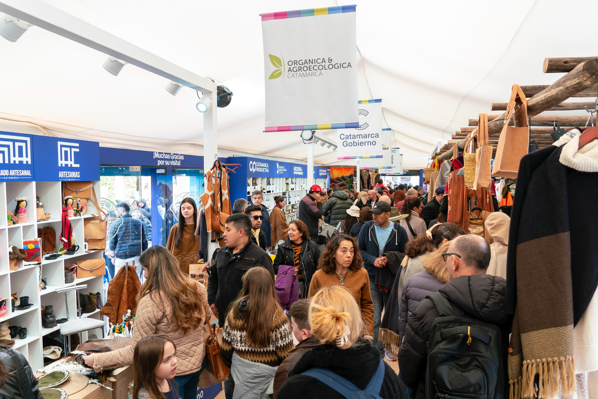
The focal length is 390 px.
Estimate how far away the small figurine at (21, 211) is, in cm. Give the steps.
Edge pixels: (20, 196), (22, 223)
Physical span ≈ 27.6 cm
Apparent span = √((22 - 20)² + (223 - 196)²) = 27 px
Depth = focal length × physical span / apparent span = 390 × 27.6 / 27 = 398.7 cm
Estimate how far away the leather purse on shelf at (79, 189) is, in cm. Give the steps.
Edge pixels: (63, 189), (91, 190)
Physical span ≈ 35.7 cm
Apparent span = √((91 - 63)² + (190 - 189)²) = 28 px
Depth = focal length × physical span / apparent span = 390 × 35.7 / 28 = 497.3 cm
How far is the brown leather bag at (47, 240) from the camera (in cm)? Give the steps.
Edge pixels: (45, 226), (50, 253)
Physical span ≈ 32.1 cm
Apparent span = √((50 - 45)² + (253 - 226)²) = 27 px
Depth = focal length × physical span / apparent span = 390 × 32.1 / 27 = 463.7 cm
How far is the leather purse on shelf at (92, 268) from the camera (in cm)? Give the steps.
Edge pixels: (77, 269), (105, 266)
Physical span ≈ 34.1 cm
Apparent span = √((105 - 77)² + (269 - 266)²) = 28 px
Depth = focal length × physical span / apparent span = 390 × 34.1 / 28 = 475.0 cm
